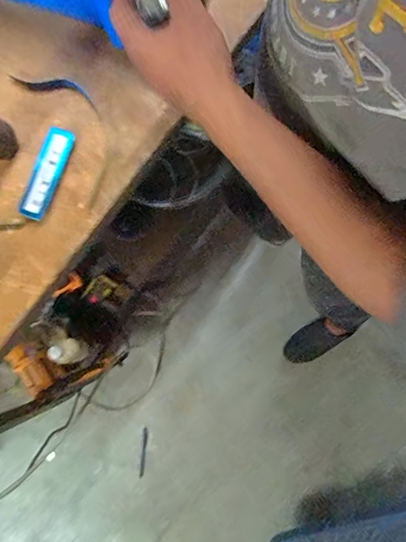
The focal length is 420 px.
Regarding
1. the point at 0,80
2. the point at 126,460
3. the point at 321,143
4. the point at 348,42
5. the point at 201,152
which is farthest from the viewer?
the point at 126,460

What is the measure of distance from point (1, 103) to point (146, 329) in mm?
764

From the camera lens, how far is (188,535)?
116.3 centimetres

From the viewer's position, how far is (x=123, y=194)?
0.54m

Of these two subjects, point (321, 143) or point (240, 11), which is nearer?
point (321, 143)

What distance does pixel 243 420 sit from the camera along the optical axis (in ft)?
3.95

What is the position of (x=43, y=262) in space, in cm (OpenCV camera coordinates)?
(-19.9, -1.1, 52.1)

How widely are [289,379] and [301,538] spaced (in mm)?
392

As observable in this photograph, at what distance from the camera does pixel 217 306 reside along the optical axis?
1294 millimetres

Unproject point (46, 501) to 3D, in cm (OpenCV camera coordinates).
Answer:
(-44.2, 65.0, 118.4)

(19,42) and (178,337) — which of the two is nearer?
(19,42)

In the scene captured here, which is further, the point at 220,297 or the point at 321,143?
the point at 220,297

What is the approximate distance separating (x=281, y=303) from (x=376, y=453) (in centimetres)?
48.2

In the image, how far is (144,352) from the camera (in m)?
1.25

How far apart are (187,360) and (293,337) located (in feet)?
1.05

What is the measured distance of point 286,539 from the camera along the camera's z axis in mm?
1044

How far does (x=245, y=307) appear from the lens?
1295mm

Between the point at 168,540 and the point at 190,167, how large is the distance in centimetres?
101.7

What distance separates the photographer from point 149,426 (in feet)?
3.97

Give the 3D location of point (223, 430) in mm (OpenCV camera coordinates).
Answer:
(59, 456, 1200)

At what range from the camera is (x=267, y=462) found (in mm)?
1176

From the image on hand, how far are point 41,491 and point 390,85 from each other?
4.328 feet

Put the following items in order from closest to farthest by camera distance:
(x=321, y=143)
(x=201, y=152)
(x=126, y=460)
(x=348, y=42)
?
(x=348, y=42), (x=321, y=143), (x=201, y=152), (x=126, y=460)
